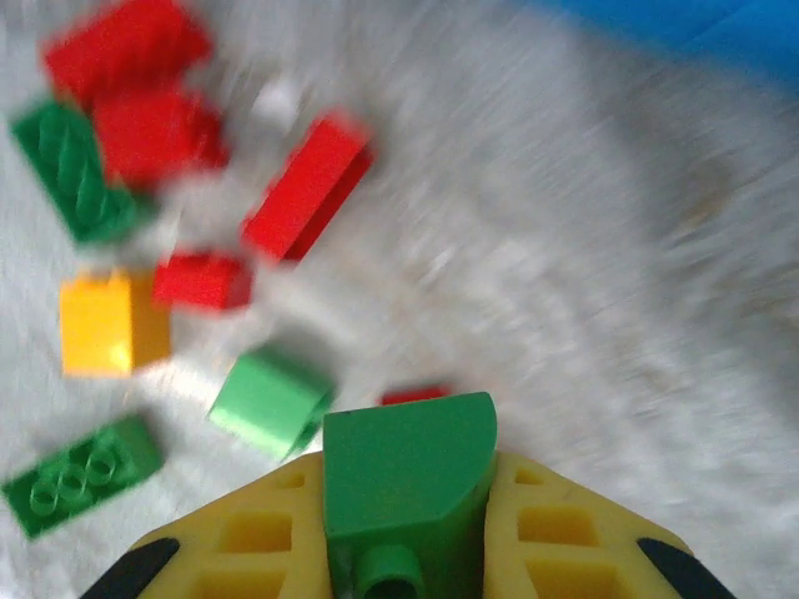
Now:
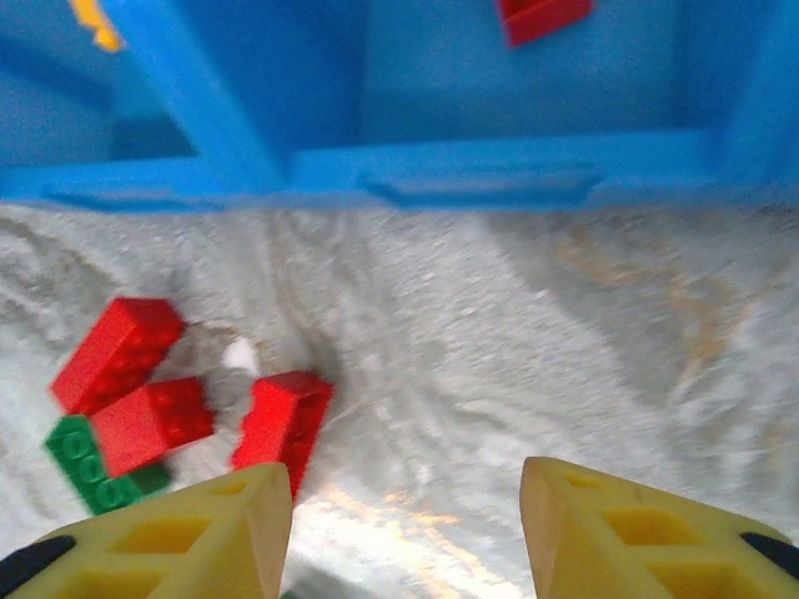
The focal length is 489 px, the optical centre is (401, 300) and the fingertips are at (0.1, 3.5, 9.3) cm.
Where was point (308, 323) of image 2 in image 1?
[370, 84]
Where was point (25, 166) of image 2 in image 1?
out of view
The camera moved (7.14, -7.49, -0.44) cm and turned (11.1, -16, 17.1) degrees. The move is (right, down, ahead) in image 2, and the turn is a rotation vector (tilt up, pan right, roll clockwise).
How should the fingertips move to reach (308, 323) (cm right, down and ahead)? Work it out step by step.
Same point in image 1: (370, 84)
Lens distortion: small
With the camera's turn undone = (370, 84) rotated by (-11.1, 16, -17.1) degrees = (458, 186)
Shift in x = 458 - 308 = 150 px
Pixels from centre = 458 - 401 = 57 px
Depth = (focal length * move right - pixels from centre * move ahead) / shift = (489 * 7.14 - 57 * (-0.44)) / 150 = (3491.46 - (-25.08)) / 150 = 3516.54 / 150 = 23.4 cm
Right of the camera = (x - centre x) * depth / focal length = (308 - 401) * 23.4 / 489 = -4.5 cm
Down from the camera = (y - centre y) * depth / focal length = (323 - 300) * 23.4 / 489 = 1.1 cm
From the fingertips = (right, down, depth) - fingertips = (-4.5, 1.1, 23.4) - (0.1, 3.5, 9.3) = (-4.6, -2.4, 14.1) cm
If I closed now, would that point be between the fingertips? no
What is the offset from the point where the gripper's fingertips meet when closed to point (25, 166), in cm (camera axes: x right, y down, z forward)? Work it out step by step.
Same point in image 1: out of view, so can't triangulate
Depth by eye: about 22.3 cm
Right of the camera: about -17.4 cm
Down from the camera: about -6.2 cm
From the fingertips = (right, down, depth) - fingertips = (-17.4, -6.2, 22.3) - (0.1, 3.5, 9.3) = (-17.5, -9.7, 13.0) cm
If I closed now, would that point be between the fingertips? no
